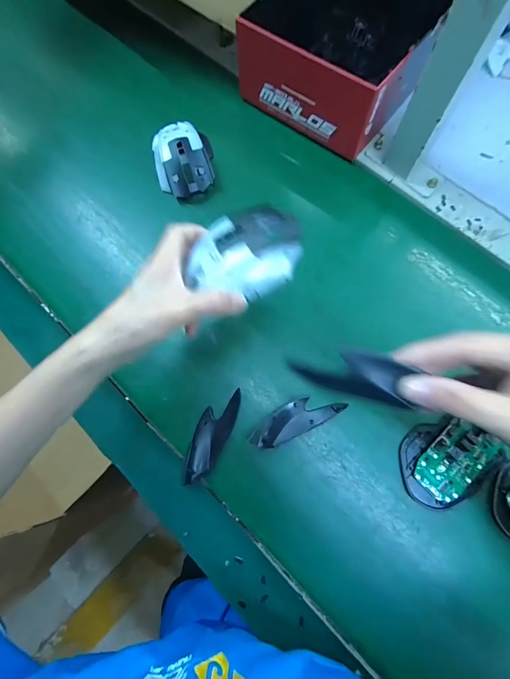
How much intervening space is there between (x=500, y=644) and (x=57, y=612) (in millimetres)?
1227

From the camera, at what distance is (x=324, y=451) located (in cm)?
31.0

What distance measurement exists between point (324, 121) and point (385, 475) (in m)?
0.408

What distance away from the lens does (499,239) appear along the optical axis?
36.0 centimetres

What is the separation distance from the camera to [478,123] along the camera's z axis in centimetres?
40.4

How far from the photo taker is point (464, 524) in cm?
29.0

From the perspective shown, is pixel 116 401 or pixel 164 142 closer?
pixel 116 401

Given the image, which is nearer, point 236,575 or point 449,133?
point 236,575

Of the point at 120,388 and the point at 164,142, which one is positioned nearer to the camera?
the point at 120,388

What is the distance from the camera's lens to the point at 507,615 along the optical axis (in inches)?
10.97

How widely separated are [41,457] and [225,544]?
35.2cm

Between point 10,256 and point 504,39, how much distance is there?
0.717m

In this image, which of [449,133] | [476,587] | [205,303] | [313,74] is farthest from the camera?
[449,133]

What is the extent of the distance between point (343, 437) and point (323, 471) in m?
0.041

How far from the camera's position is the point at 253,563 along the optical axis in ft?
0.944

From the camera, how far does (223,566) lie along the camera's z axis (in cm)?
28.7

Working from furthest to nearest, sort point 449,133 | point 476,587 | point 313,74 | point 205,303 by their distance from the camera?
point 449,133 > point 313,74 > point 476,587 > point 205,303

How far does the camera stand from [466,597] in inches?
11.20

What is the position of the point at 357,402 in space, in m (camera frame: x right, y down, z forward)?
(0.104, 0.064, 0.316)

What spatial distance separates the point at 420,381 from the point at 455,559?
0.228 metres

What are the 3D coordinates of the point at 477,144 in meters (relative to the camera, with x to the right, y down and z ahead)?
(0.285, -0.251, 0.398)

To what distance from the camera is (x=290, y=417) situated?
0.310 m

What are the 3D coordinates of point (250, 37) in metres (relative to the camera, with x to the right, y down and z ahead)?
(-0.005, -0.345, 0.353)
